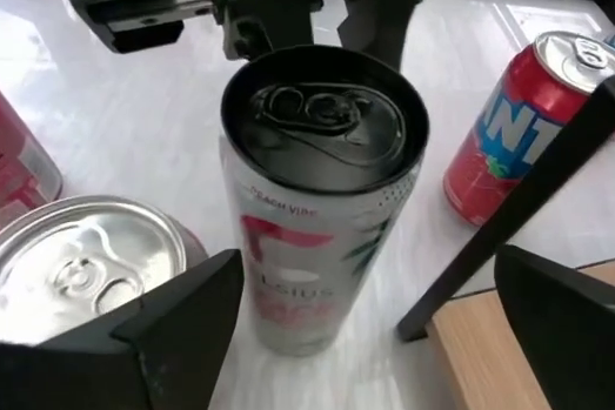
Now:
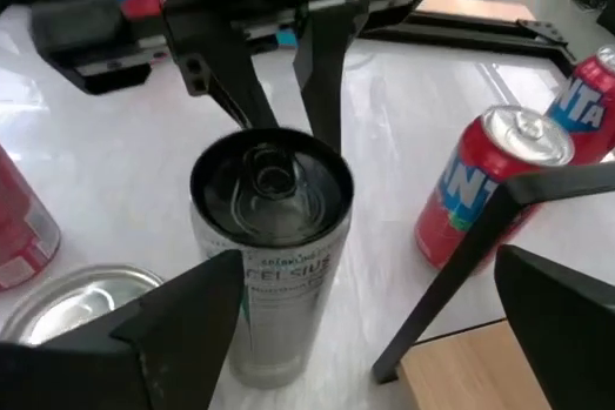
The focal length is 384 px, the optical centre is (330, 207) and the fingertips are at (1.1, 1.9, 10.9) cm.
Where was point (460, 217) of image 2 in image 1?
[500, 163]
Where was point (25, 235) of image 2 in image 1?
[21, 176]
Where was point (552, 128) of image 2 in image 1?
out of view
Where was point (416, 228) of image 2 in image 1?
[446, 179]
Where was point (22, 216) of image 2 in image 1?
[16, 155]
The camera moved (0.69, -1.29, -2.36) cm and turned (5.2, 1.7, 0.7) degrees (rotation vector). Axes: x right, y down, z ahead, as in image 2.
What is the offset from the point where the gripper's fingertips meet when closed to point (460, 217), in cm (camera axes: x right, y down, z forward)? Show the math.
Match in image 1: (500, 163)
Lens distortion: small
Without the rotation = (500, 163) rotated by (-5.2, -1.7, -0.7) degrees = (485, 196)
Shift in x = 485 − 460 = 25 px
Pixels from centre = 485 − 330 = 155 px
Depth = (focal length × move right − pixels from centre × move ahead) ÷ shift = (384 × 0.69 − 155 × (-2.36)) ÷ 25 = (264.96 − (-365.8)) ÷ 25 = 630.76 ÷ 25 = 25.2 cm
Right of the camera = (x − centre x) × depth ÷ focal length = (460 − 330) × 25.2 ÷ 384 = 8.5 cm
Down from the camera = (y − centre y) × depth ÷ focal length = (217 − 207) × 25.2 ÷ 384 = 0.7 cm
Offset = (right, down, depth) − fingertips = (8.5, 0.7, 25.2) − (1.1, 1.9, 10.9) = (7.4, -1.2, 14.3) cm
Between the fingers? no
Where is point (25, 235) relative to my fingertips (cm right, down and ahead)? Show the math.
Match in image 1: (21, 176)
Lens distortion: small
Without the rotation = (21, 176) rotated by (-5.2, -1.7, -0.7) degrees = (3, 215)
Shift in x = 3 − 25 = -22 px
Pixels from centre = 3 − 330 = -327 px
Depth = (focal length × move right − pixels from centre × move ahead) ÷ shift = (384 × 0.69 − (-327) × (-2.36)) ÷ (-22) = (264.96 − 771.72) ÷ (-22) = -506.76 ÷ (-22) = 23.0 cm
Right of the camera ≈ -18.5 cm
Down from the camera ≈ 1.7 cm
Offset = (right, down, depth) − fingertips = (-18.5, 1.7, 23.0) − (1.1, 1.9, 10.9) = (-19.6, -0.2, 12.1) cm
Between the fingers? no
